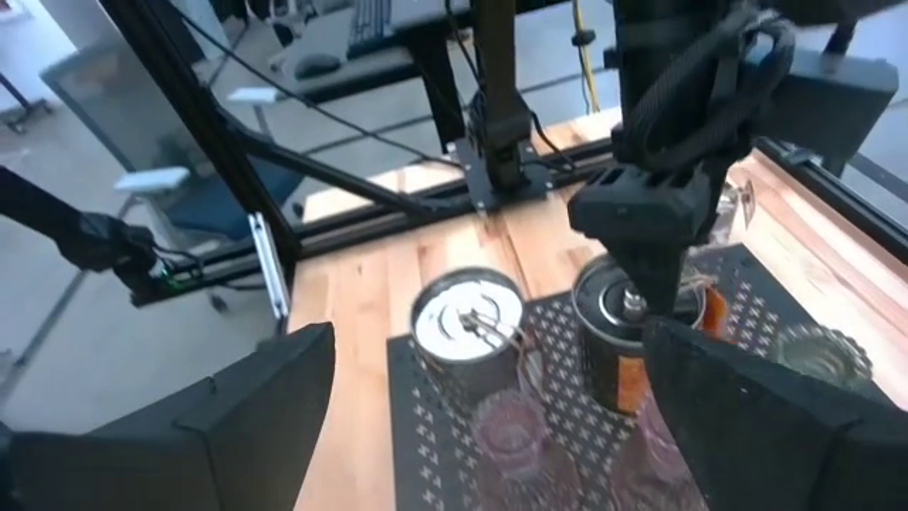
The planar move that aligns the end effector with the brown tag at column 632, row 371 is 10 cm right and 11 cm down.
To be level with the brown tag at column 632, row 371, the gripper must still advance 14 cm.
